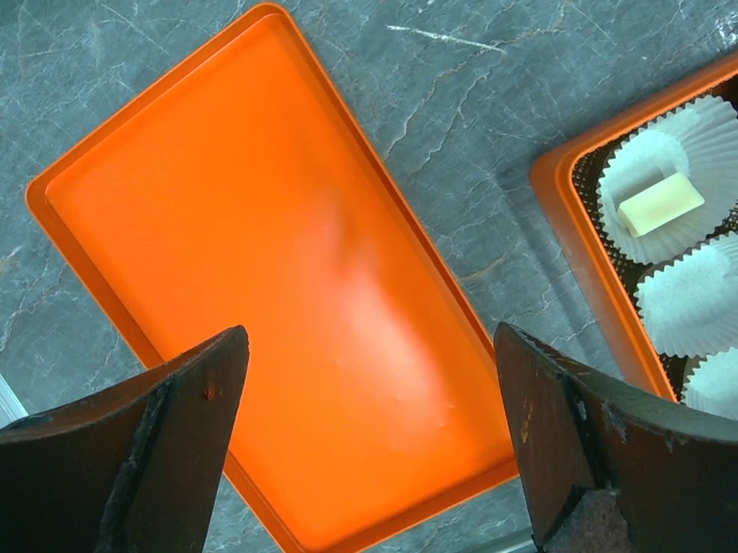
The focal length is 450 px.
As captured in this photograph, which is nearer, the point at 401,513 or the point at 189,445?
the point at 189,445

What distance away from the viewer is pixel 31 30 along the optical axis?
0.886 ft

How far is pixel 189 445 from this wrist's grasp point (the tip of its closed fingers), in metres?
0.065

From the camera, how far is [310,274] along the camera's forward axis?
28.7 cm

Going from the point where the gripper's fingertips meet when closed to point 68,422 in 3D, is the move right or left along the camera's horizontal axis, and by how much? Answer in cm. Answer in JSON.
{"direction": "left", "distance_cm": 4.9}

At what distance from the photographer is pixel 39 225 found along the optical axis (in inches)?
11.33

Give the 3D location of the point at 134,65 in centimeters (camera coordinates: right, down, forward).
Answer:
(-14.5, -12.9, 26.9)

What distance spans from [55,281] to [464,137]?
0.283m

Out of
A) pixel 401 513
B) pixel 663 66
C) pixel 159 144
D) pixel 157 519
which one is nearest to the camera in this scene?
pixel 157 519

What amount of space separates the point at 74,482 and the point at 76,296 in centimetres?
28.9

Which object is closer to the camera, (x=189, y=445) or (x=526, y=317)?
(x=189, y=445)

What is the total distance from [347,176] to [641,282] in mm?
177

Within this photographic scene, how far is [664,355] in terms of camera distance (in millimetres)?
254

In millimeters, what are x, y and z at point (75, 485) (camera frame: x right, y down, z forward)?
(-43, 30, 64)

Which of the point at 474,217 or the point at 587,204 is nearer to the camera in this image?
the point at 587,204

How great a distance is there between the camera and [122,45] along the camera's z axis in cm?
26.7

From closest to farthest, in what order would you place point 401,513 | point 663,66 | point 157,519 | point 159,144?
point 157,519 < point 663,66 < point 159,144 < point 401,513

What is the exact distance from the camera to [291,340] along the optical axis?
0.974 feet

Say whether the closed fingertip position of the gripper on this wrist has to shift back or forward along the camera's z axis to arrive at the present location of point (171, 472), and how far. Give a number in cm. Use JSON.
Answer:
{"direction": "back", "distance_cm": 5.6}

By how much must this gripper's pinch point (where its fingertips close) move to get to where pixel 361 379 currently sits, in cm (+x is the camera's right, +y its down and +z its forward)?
(-0.8, 4.8, 14.9)

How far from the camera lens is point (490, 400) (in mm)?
295

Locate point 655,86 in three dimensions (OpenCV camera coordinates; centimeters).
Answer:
(15.6, -10.7, 24.8)

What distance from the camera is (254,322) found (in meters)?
0.296

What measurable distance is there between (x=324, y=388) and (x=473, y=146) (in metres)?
0.180

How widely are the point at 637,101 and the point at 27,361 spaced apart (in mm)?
429

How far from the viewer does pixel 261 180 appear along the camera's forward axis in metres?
0.277

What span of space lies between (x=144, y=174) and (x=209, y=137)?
0.049 metres
